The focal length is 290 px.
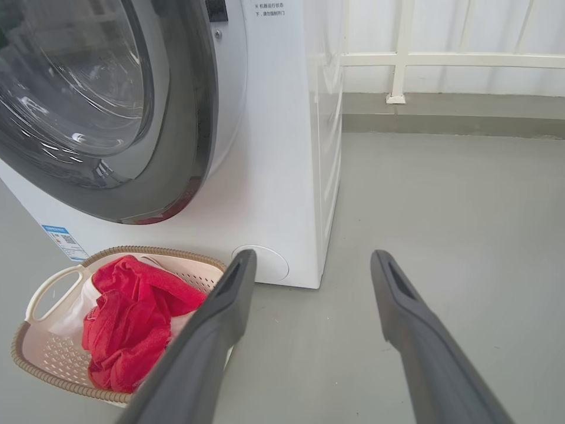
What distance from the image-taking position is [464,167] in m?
0.823

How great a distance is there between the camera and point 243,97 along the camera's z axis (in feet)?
1.082

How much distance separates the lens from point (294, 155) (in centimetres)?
35.2

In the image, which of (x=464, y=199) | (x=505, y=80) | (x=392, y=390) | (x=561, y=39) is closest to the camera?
(x=392, y=390)

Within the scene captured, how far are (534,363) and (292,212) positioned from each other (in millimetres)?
420

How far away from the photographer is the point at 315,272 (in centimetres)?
49.1

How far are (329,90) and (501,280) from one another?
46.4cm

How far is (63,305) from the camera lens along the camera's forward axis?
0.457m

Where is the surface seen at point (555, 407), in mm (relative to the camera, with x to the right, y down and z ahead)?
(362, 261, 343)

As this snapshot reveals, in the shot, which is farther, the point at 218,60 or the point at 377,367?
the point at 377,367

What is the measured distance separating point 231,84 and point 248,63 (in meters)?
0.041

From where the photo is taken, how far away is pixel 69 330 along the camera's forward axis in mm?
444

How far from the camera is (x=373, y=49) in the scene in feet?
3.254

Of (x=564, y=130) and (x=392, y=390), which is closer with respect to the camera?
(x=392, y=390)

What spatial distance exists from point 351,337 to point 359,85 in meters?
0.957

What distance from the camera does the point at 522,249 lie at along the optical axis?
556 mm

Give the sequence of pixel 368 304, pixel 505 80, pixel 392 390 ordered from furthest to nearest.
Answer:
pixel 505 80 > pixel 368 304 > pixel 392 390

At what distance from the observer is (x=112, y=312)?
15.83 inches

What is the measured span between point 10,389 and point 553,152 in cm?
143.5

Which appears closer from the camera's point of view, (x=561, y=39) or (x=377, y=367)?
(x=377, y=367)

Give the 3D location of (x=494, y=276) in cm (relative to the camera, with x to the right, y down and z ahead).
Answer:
(40.0, 12.2, 51.6)

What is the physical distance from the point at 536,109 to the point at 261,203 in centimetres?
113.4

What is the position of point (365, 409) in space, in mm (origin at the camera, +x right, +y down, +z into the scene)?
(112, 269, 383)
